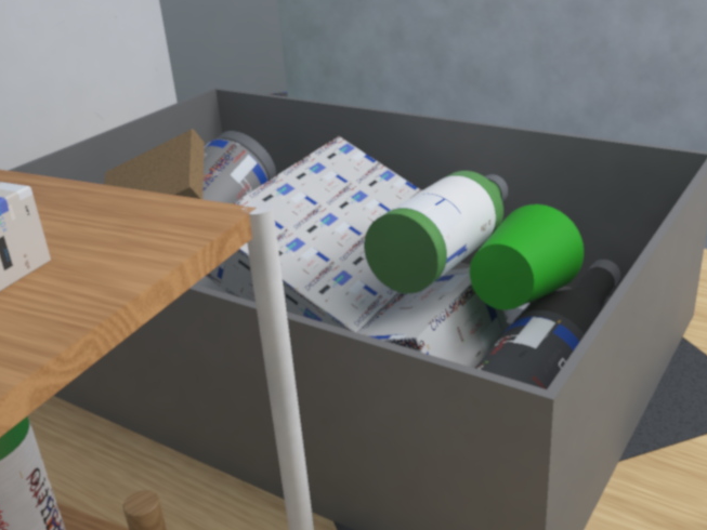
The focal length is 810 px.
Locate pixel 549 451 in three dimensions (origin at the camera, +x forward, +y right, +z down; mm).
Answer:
(444, 108, 103)

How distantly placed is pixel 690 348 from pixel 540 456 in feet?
1.184

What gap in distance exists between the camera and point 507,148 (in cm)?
82.2

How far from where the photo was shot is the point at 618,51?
3.899 ft

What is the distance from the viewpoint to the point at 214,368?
1.925 ft

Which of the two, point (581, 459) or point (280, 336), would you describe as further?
point (581, 459)

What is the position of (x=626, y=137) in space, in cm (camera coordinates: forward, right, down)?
(123.8, 42.1, -19.6)

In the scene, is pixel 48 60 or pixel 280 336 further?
pixel 48 60

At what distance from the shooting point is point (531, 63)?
4.179ft

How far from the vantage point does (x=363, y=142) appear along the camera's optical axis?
921 mm

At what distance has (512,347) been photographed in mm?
631

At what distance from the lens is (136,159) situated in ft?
2.652

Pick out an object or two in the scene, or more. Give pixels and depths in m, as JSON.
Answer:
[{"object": "bottle", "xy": [434, 230], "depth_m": 0.610}, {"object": "cup", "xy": [526, 257], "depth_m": 0.624}]

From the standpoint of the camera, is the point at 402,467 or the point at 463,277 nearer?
the point at 402,467

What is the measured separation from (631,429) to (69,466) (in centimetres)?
45.6

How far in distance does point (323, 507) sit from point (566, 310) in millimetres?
259

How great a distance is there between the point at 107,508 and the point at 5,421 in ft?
1.245

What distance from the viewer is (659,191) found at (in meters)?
0.753
